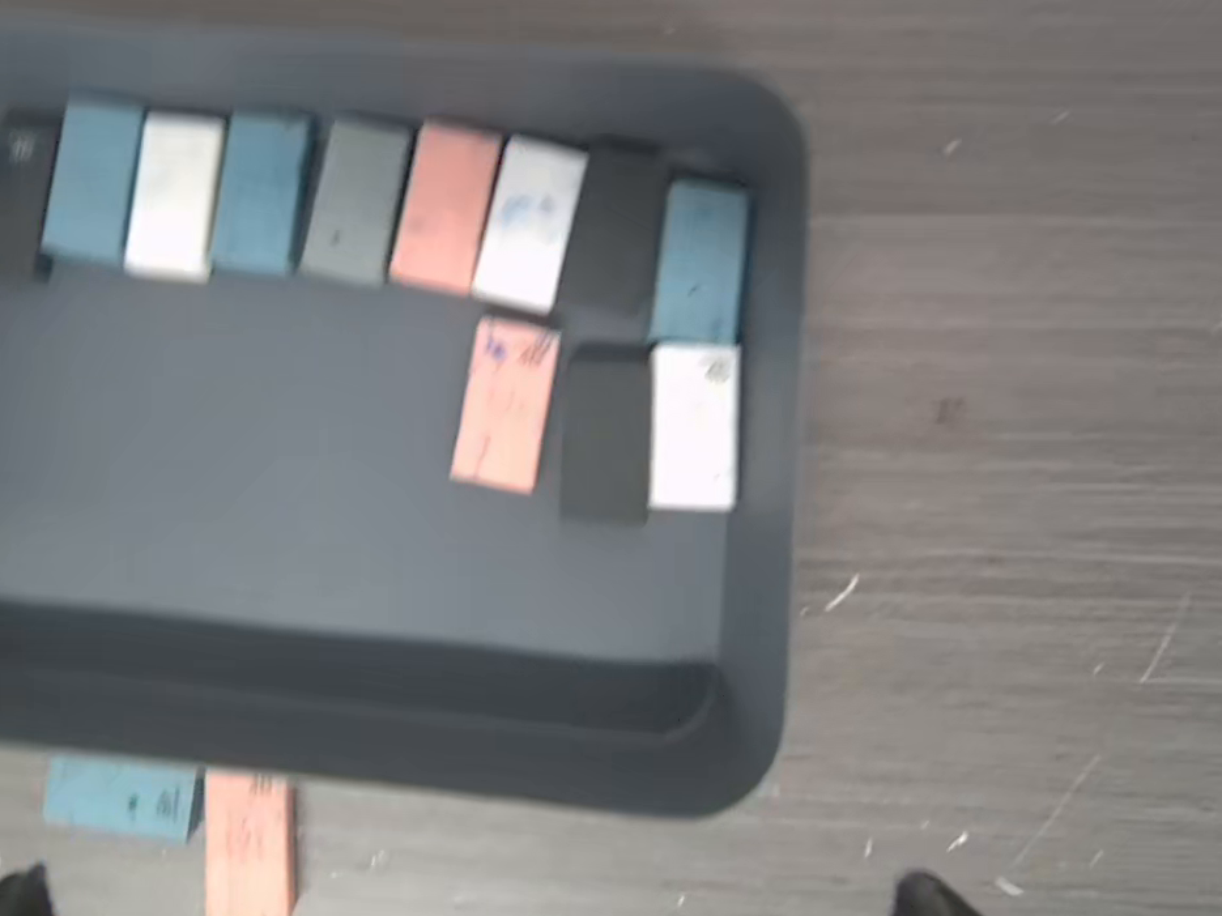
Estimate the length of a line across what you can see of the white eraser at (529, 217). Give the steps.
Real span ~ 4.8 cm
Edge pixels: (508, 307), (548, 142)
Span in pixels = sqrt((548 - 508)**2 + (307 - 142)**2) = 170 px
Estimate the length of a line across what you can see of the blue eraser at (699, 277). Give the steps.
Real span ~ 4.5 cm
Edge pixels: (693, 341), (710, 182)
Span in pixels = sqrt((710 - 693)**2 + (341 - 182)**2) = 160 px
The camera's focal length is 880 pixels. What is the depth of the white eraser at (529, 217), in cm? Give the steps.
Depth = focal length * real span / span in pixels = 880 * 4.8 / 170 = 24.8 cm
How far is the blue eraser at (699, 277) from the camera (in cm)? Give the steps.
Depth = focal length * real span / span in pixels = 880 * 4.5 / 160 = 24.8 cm
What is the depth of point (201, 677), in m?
0.267
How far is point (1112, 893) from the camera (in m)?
0.252
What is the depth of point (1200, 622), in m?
0.258
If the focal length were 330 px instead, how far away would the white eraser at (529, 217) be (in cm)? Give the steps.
Depth = focal length * real span / span in pixels = 330 * 4.8 / 170 = 9.3 cm
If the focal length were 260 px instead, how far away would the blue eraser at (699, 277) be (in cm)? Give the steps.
Depth = focal length * real span / span in pixels = 260 * 4.5 / 160 = 7.3 cm
